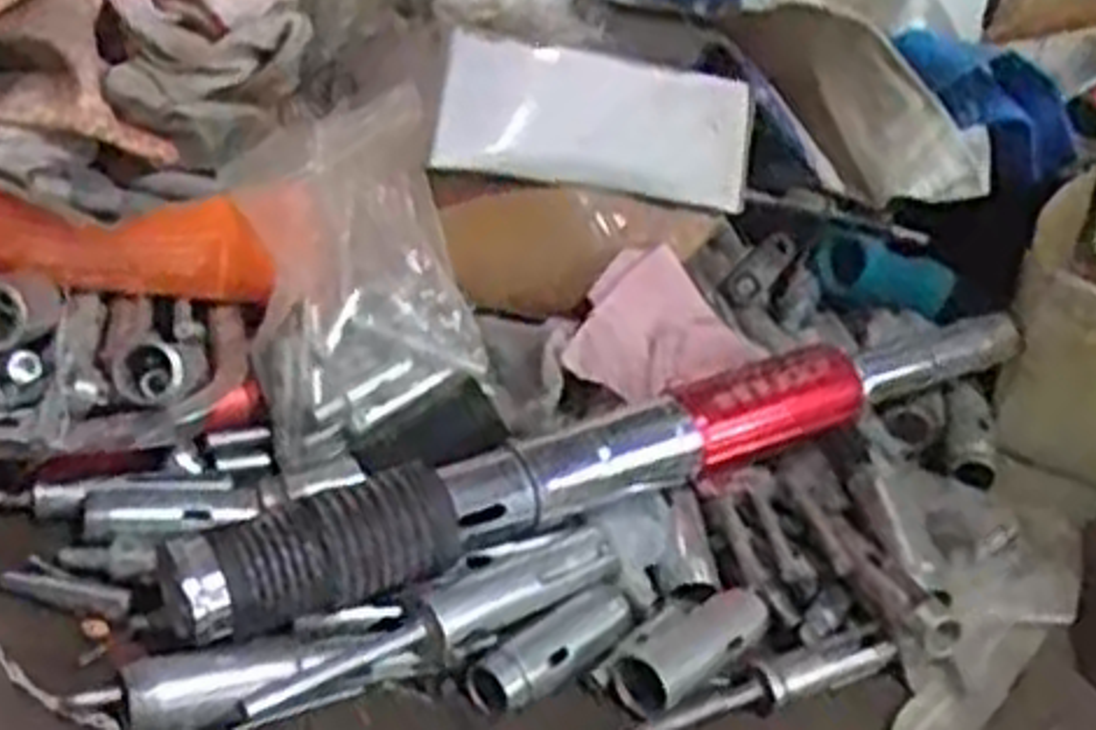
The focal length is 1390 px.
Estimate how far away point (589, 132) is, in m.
0.630
